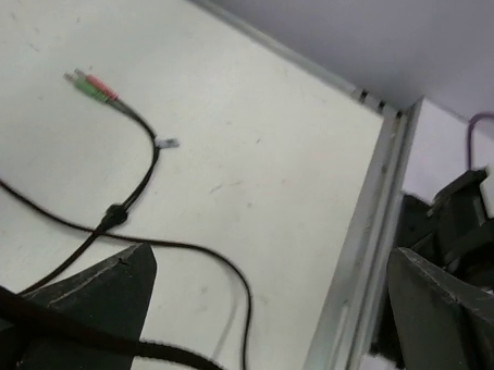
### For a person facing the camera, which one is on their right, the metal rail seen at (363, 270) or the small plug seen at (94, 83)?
the small plug

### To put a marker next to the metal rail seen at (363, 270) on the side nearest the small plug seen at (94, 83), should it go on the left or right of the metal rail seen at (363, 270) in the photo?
left

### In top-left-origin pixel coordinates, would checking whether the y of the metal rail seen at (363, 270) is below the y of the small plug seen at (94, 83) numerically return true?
no

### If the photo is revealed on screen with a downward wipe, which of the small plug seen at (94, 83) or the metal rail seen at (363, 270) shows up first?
the small plug

